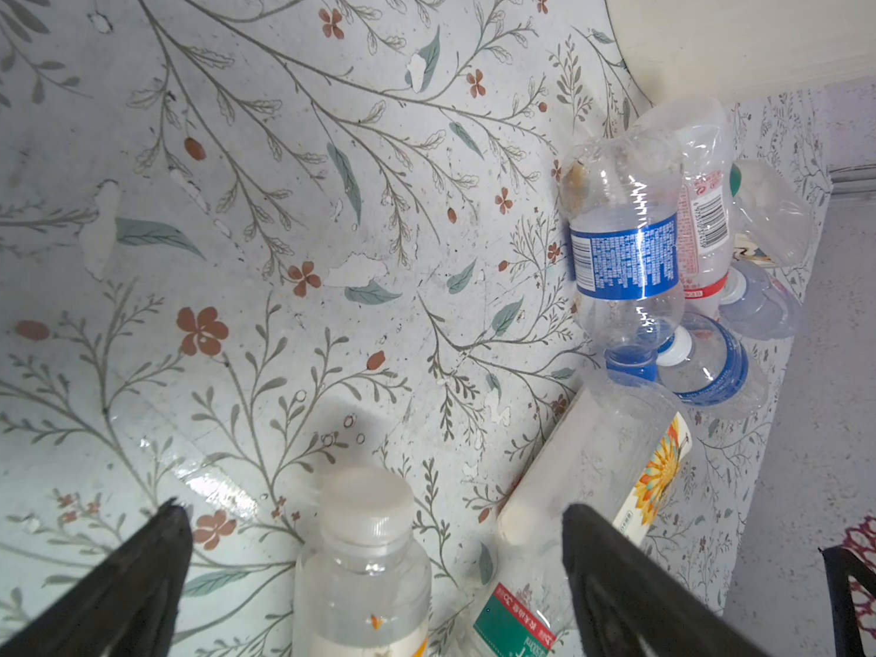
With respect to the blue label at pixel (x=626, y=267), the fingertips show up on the left side of the frame.
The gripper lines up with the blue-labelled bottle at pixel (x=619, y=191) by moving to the right.
